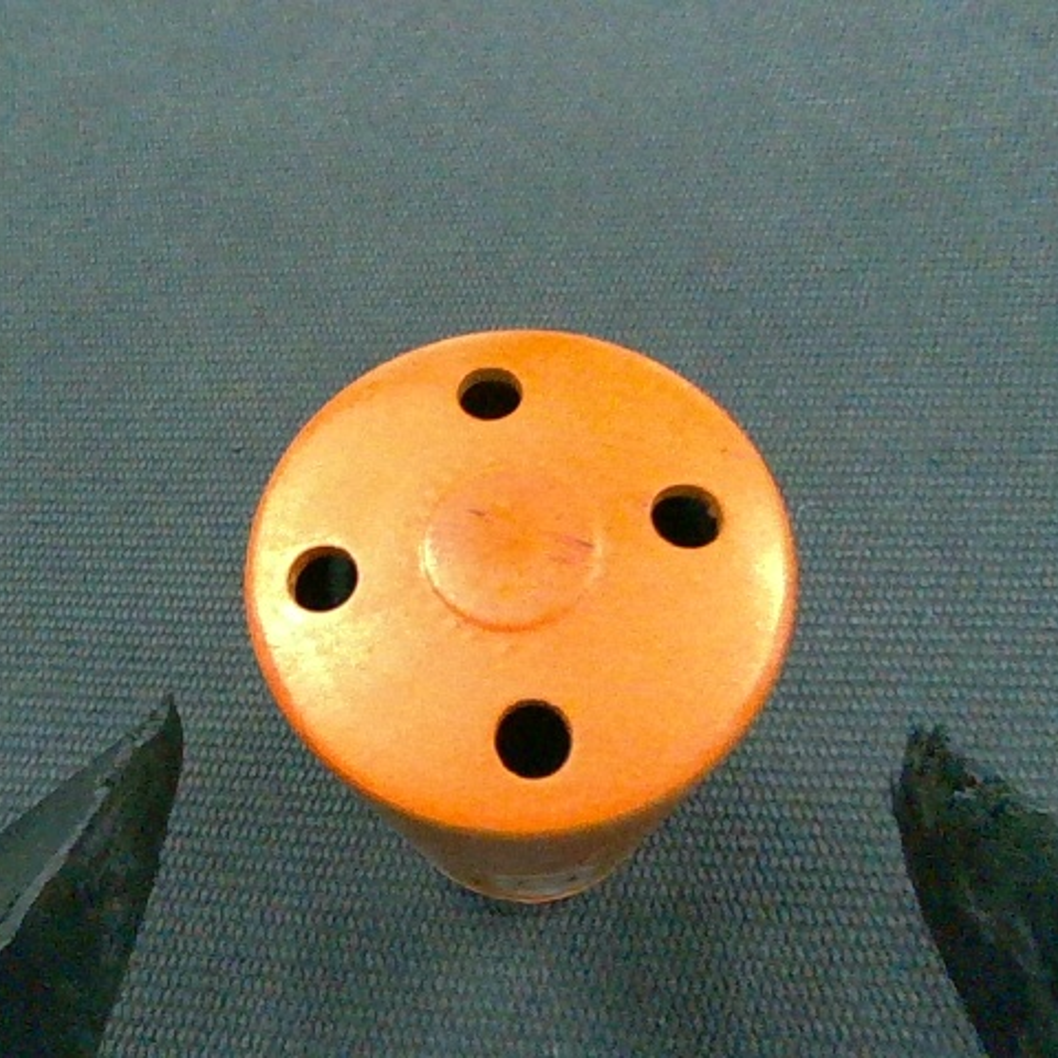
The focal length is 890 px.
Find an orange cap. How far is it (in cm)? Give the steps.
Position in the image: (523, 556)
Opposite edges: (333, 400), (710, 768)
Size in pixels = √((710 - 333)² + (768 - 400)²) = 527 px
Physical size ≈ 4.6 cm
Distance from the camera = focal length × physical size / size in pixels = 890 × 4.6 / 527 = 7.8 cm
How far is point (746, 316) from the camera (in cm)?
18.2
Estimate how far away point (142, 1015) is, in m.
0.132
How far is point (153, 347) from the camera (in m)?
0.194
